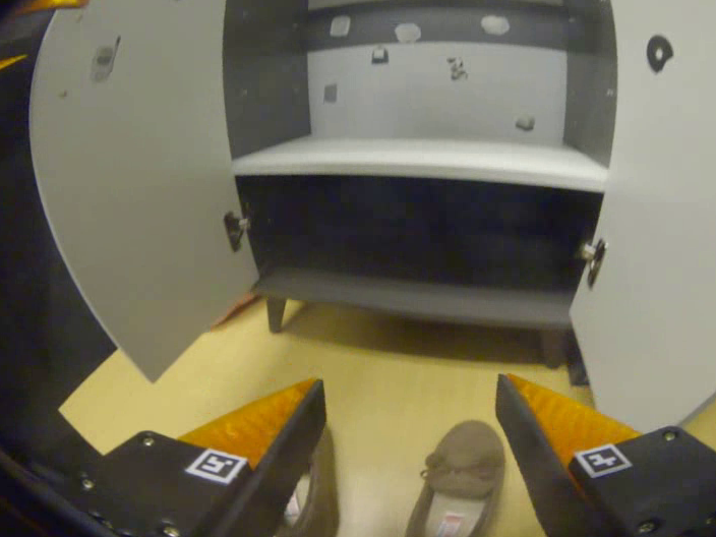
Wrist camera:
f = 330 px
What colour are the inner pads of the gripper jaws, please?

Bright orange

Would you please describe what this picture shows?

An open cabinet with two doors stands on short legs, with a pair of shoes in front of it and two gripper jaws at the bottom of the view.

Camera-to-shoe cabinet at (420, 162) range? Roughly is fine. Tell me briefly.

Estimated at 32 cm.

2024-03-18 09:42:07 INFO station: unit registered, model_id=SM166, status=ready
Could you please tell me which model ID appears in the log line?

The model ID in the log line is SM166.

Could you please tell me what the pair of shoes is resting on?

The shoes are resting on the pale yellowish floor in front of the cabinet.

